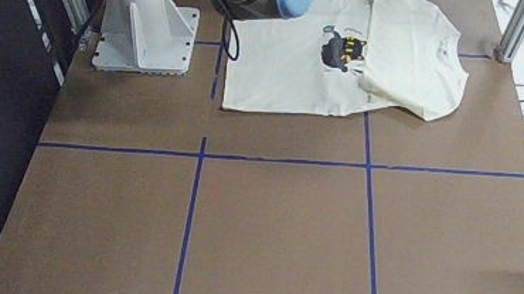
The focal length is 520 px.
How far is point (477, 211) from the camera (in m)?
1.167
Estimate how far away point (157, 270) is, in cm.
108.3
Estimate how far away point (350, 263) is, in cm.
109.0
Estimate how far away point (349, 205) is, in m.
1.172
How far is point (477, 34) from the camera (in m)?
1.502
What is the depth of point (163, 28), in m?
1.423
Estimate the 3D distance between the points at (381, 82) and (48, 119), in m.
0.863
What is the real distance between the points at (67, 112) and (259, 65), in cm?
51.5
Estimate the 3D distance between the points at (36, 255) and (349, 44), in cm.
97.2
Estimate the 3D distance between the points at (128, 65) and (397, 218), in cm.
81.0
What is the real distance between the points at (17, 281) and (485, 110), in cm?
116.2
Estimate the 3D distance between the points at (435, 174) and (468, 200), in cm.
9.3
